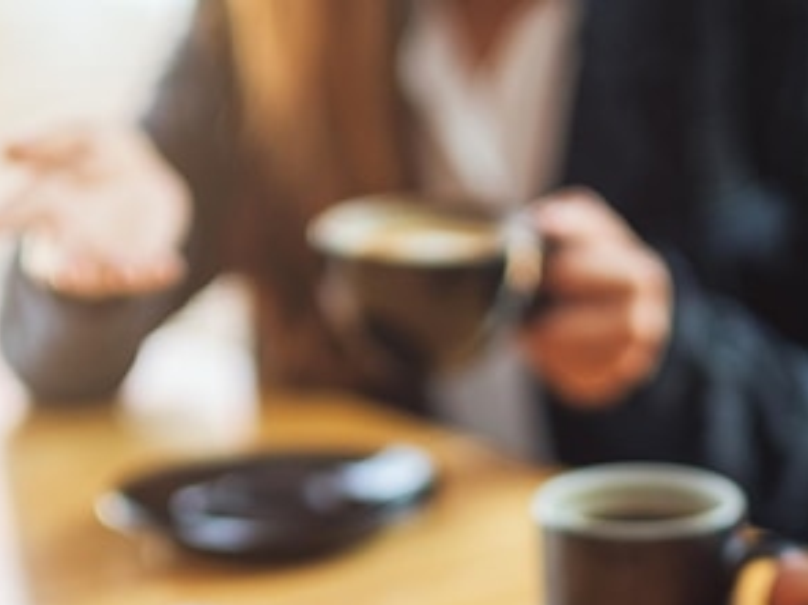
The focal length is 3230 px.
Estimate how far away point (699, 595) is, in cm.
134.9
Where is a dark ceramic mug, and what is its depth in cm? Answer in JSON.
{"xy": [636, 581], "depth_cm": 134.3}
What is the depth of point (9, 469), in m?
1.802
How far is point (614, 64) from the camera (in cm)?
190.5
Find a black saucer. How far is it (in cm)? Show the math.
Location: (272, 502)
Edges: (99, 516), (434, 488)
Apparent size = √((434 − 99)² + (516 − 488)²) = 336 px
Actual size ≈ 17.4 cm
Depth = focal length × actual size / apparent size = 3230 × 17.4 / 336 = 167.3 cm
